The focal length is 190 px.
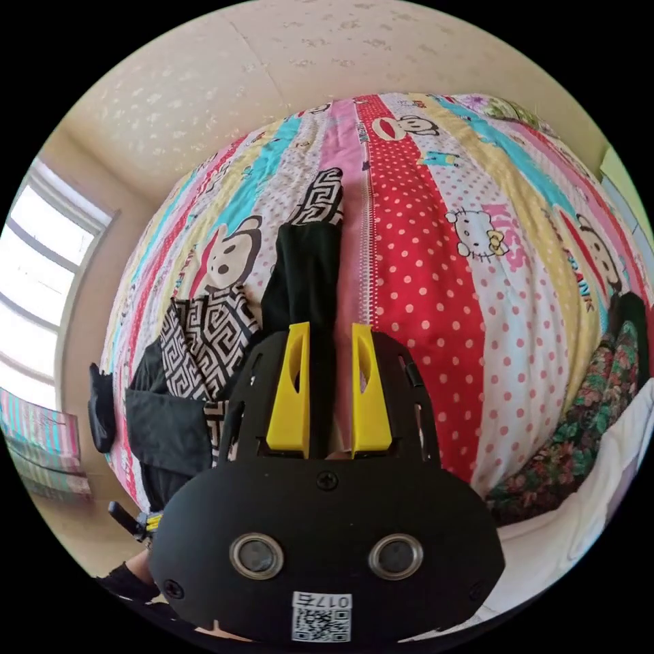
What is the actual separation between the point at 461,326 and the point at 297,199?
0.324 metres

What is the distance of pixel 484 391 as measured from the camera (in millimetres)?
129

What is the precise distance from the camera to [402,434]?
6.1 cm

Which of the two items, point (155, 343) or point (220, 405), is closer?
point (220, 405)

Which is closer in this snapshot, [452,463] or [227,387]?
[452,463]

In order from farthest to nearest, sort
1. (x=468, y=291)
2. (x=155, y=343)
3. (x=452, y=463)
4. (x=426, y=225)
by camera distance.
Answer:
(x=155, y=343) > (x=426, y=225) > (x=468, y=291) > (x=452, y=463)

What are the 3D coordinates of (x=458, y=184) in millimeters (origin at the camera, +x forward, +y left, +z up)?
(190, -196, 224)

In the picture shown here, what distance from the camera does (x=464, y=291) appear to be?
0.152m

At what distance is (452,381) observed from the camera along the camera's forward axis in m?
0.137

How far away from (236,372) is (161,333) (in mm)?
220

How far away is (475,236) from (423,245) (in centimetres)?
7.6

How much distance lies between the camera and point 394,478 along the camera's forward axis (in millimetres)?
44

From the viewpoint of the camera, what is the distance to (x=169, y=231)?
1.667 feet

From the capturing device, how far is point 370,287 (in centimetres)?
18.8

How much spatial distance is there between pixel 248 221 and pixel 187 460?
0.418 m

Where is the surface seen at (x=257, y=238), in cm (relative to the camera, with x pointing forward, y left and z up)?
(27.6, 11.5, 15.5)

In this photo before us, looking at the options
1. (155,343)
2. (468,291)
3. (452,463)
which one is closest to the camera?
(452,463)

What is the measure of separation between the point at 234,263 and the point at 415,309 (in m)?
0.267

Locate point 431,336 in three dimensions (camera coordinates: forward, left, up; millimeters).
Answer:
(151, -90, -2)

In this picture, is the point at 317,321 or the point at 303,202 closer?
the point at 317,321

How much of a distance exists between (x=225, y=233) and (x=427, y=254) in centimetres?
35.6

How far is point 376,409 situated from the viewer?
0.070 meters

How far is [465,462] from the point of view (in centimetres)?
11.6
